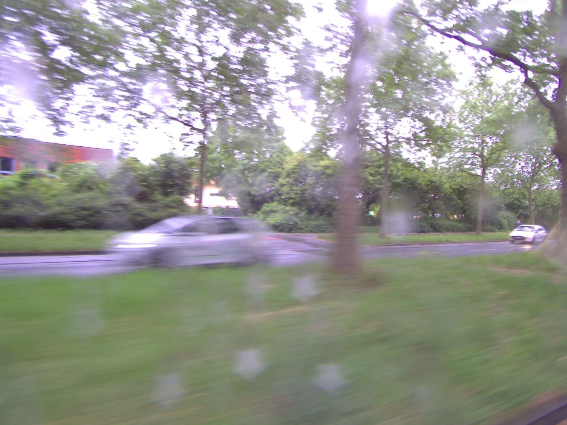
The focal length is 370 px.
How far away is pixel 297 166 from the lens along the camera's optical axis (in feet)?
105

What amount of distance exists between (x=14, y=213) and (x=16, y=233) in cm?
601

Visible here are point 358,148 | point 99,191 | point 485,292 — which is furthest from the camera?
point 99,191

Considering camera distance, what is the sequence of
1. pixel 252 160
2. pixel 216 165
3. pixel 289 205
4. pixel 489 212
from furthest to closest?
pixel 489 212 → pixel 216 165 → pixel 252 160 → pixel 289 205

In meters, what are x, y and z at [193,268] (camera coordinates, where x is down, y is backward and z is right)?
(0.82, -5.62, -1.37)

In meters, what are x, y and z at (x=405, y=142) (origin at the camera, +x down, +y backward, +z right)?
(-5.22, -28.70, 9.50)

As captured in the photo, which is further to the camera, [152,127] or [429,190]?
[429,190]

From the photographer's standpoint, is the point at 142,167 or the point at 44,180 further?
the point at 142,167

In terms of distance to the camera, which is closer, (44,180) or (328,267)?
(328,267)

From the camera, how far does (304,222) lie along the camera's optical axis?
28.9 meters

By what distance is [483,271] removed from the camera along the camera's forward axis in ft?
23.6

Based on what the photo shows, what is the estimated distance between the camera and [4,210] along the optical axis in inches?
749

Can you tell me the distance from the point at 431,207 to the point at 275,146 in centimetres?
2137

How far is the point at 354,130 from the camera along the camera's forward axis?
240 inches

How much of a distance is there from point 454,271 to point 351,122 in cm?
331

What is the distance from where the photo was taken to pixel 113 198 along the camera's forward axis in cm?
2237

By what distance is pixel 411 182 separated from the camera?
33234 millimetres

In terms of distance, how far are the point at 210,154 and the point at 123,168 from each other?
15.6 meters

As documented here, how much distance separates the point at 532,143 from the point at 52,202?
35.2m

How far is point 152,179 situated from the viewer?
25.8 metres

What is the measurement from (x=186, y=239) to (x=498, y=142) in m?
30.4

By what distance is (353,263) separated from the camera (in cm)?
597

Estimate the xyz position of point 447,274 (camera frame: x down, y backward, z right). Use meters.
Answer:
(1.08, -6.63, 2.99)
